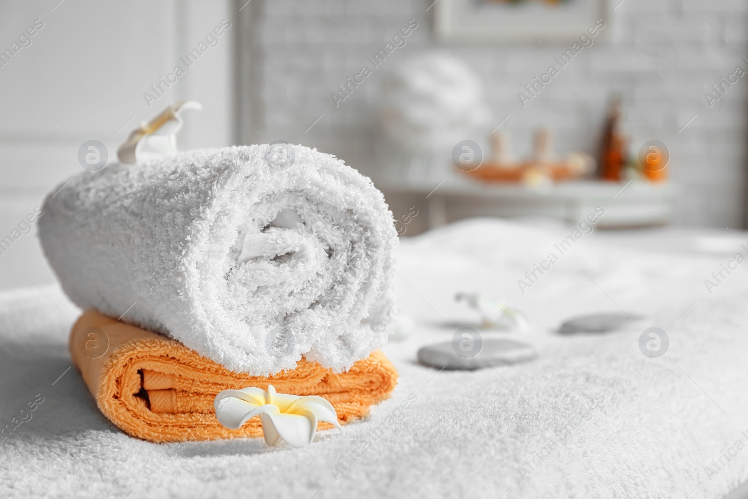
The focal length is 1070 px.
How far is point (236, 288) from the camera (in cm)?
64.4
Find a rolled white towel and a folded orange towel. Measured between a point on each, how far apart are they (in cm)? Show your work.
Rolled white towel: pixel (233, 254), depth: about 65.0 cm
Folded orange towel: pixel (193, 382), depth: about 66.2 cm
Difference in the image plane: about 8.4 cm
Depth difference = 66.2 - 65.0 = 1.2 cm
Total distance = sqrt(difference in the image plane^2 + depth difference^2) = sqrt(8.4^2 + 1.2^2) = 8.5 cm
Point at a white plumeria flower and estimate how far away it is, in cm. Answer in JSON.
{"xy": [276, 413], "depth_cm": 63.3}
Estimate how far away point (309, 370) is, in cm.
68.0
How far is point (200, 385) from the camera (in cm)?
66.2
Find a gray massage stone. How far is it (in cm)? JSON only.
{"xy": [479, 360], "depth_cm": 82.8}
